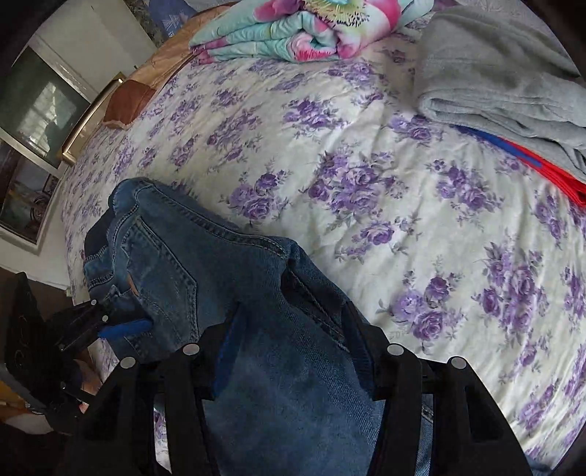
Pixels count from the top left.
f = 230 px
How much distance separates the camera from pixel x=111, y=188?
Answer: Its depth is about 11.5 in.
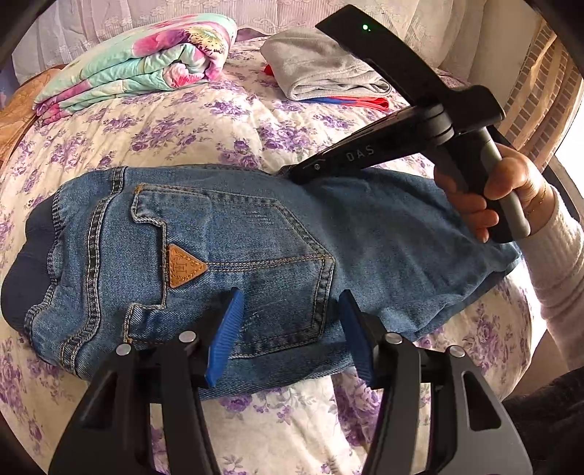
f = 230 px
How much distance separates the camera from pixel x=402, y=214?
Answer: Its depth is about 7.1 in.
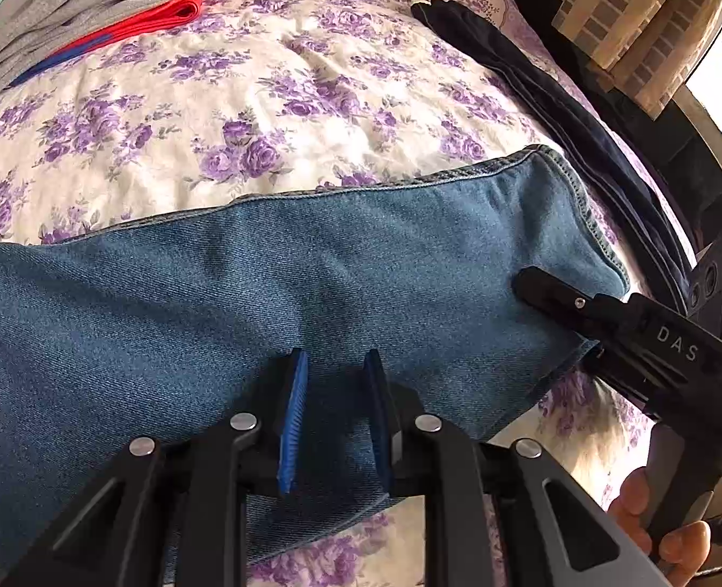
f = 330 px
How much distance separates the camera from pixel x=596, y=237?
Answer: Its depth is about 6.6 in.
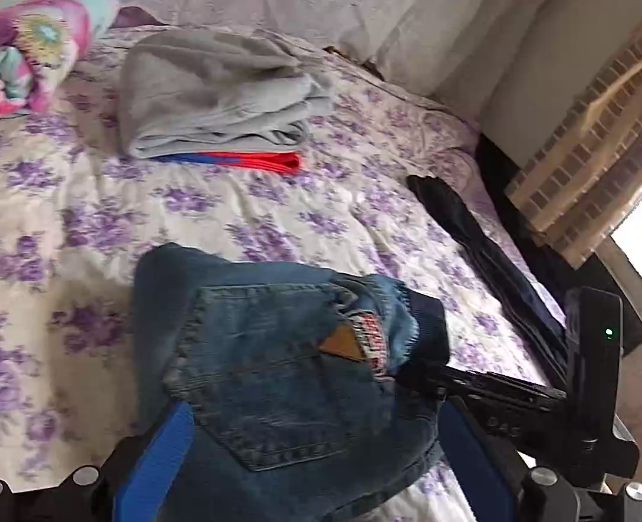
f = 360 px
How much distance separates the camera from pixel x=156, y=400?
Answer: Its depth is about 5.9 in.
